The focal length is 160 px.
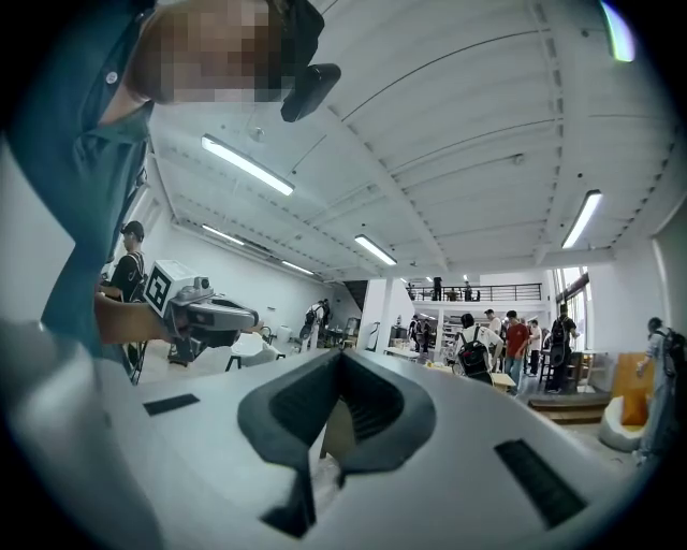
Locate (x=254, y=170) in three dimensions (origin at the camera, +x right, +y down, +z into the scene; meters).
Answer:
(-0.985, -1.114, 1.477)

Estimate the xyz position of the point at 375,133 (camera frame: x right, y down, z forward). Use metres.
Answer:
(0.277, -1.259, 1.204)

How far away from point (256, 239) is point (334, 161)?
3.316 m

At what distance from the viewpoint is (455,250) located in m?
2.813

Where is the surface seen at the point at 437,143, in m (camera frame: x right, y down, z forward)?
(0.839, -1.164, 1.122)

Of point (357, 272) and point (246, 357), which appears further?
point (357, 272)

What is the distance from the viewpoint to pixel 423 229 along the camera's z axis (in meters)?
2.272

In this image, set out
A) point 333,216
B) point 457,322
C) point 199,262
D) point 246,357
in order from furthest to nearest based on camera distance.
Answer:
point 457,322
point 199,262
point 333,216
point 246,357

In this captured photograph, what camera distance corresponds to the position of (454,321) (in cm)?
709.8

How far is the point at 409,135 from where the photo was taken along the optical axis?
1.138 meters

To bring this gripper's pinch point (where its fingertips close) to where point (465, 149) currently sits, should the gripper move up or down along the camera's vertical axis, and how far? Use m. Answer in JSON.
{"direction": "up", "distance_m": 1.175}

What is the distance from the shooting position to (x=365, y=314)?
4872 mm

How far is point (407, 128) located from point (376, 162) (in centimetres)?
46.0

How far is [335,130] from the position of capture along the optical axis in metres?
1.123

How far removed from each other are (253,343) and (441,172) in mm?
3329

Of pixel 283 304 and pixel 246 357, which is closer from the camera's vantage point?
pixel 246 357

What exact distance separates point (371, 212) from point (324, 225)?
1019mm

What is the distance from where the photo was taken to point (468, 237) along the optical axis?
91.51 inches

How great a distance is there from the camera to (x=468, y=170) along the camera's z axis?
1.254 meters

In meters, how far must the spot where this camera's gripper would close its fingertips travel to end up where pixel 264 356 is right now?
1.869

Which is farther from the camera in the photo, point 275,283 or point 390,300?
point 275,283

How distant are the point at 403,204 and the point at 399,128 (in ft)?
2.945

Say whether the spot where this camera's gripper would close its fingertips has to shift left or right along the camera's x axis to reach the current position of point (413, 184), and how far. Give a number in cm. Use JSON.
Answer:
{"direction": "right", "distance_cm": 80.6}

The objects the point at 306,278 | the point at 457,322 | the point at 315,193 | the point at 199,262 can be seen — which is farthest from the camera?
the point at 457,322

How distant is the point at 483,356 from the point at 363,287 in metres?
4.434

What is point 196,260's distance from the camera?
389.2 centimetres

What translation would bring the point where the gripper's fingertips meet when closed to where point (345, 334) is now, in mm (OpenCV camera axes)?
(18, 1905, 4750)
